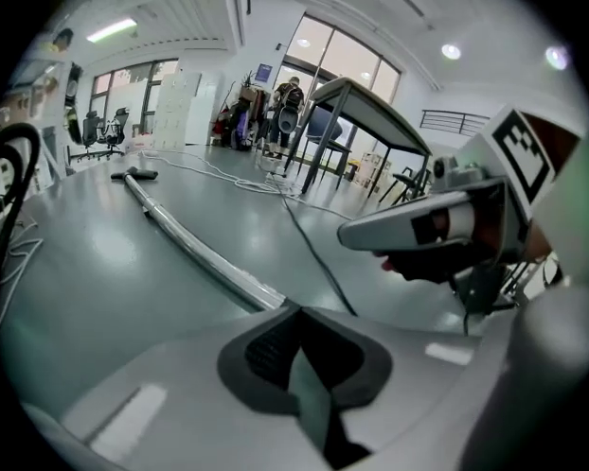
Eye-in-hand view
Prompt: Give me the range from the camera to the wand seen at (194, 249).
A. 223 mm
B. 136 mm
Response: A

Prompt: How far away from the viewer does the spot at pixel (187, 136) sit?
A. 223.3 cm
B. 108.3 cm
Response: A

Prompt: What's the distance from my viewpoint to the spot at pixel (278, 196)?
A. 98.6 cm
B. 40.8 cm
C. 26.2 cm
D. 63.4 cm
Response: D

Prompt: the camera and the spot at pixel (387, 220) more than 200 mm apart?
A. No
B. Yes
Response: A

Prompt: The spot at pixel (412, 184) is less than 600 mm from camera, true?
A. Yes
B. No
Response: B

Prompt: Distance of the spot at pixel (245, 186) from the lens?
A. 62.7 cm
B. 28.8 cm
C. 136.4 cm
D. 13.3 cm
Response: A

